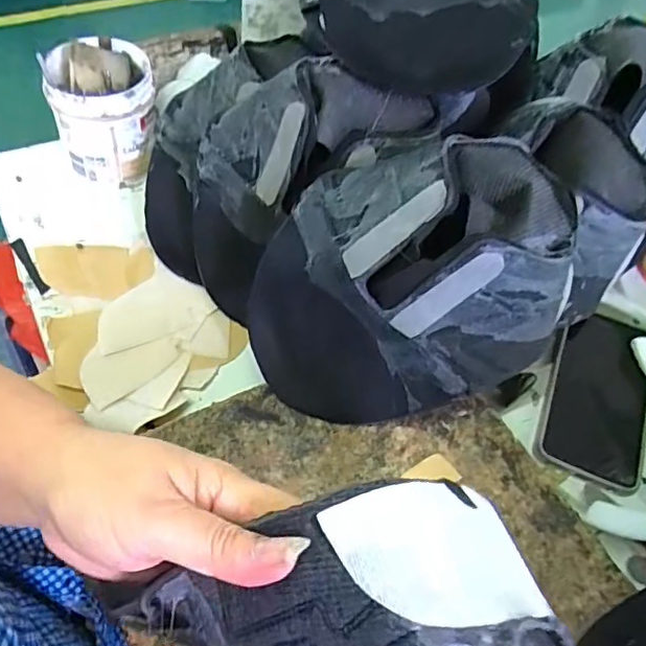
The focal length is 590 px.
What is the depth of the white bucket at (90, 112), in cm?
54.2
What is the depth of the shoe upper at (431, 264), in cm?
40.0
